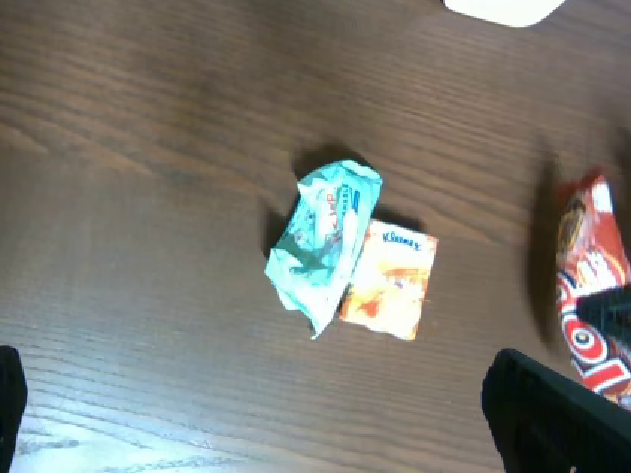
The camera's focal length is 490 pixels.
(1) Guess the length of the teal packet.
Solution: 4.2 inches
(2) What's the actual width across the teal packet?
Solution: 1.9 inches
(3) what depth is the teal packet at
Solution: 12.1 inches
